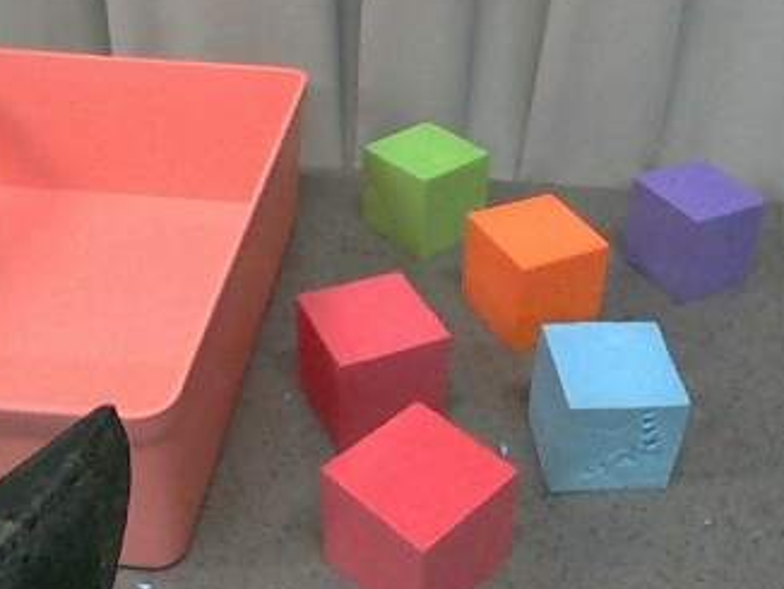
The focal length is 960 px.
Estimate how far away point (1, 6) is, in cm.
67.2
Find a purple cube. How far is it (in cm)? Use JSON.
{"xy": [693, 219], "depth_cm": 56.9}
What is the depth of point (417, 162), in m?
0.62
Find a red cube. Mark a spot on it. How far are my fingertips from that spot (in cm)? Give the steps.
Where the fingertips would meet: at (531, 443), depth ≈ 10.2 cm
Red cube: at (422, 496), depth ≈ 38.0 cm
Forward = object depth − fingertip depth = 38.0 − 10.2 = 27.8 cm
Right of the fingertips ≈ -1.5 cm
Down from the fingertips ≈ 7.1 cm
Distance = √(forward² + right² + down²) = √(27.8² + (-1.5)² + 7.1²) = 28.7 cm
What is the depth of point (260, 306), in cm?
53.8
